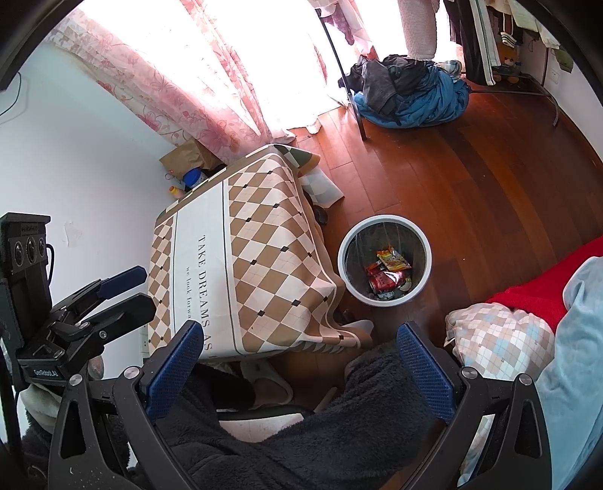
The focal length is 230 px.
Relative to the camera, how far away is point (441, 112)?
2.538 feet

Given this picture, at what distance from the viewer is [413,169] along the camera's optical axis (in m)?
0.902

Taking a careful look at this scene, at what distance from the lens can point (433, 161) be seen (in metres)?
0.870

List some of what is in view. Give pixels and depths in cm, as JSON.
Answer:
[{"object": "wrappers", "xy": [393, 259], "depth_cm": 72.2}, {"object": "can", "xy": [386, 281], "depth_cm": 70.7}]

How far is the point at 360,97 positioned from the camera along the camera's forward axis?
0.914 metres

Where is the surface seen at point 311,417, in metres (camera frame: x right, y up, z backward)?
(0.021, -0.284, -0.337)

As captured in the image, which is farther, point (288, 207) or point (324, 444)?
point (288, 207)

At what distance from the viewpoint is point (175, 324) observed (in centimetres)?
58.9

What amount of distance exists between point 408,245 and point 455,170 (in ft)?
1.722

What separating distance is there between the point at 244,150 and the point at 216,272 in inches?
36.65

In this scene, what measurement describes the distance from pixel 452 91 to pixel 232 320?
4.175 ft

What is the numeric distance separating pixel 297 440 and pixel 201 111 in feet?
4.289

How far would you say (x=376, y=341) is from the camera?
764 mm

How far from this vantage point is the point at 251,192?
0.616 m

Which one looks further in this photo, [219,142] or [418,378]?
[219,142]

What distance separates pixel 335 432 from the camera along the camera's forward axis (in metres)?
0.287

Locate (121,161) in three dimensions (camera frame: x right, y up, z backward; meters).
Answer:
(-1.036, 0.552, -0.971)

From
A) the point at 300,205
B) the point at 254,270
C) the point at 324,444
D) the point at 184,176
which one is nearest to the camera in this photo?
the point at 324,444
